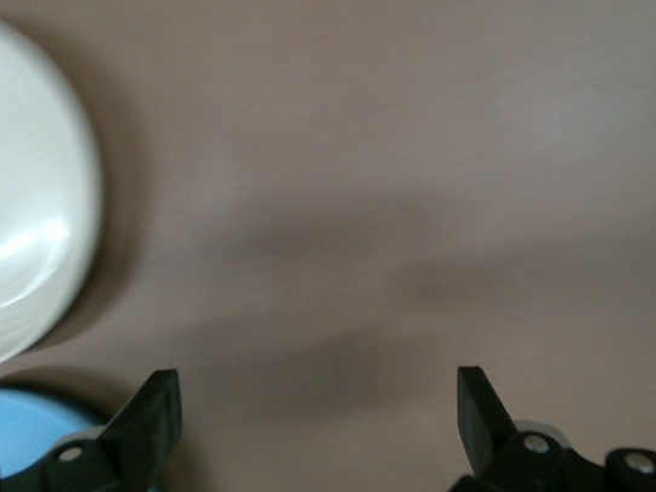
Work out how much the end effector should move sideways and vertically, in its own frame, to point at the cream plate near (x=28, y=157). Left 17.4 centimeters, up 7.3 centimeters
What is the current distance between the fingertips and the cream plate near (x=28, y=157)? Approx. 22.1 centimeters
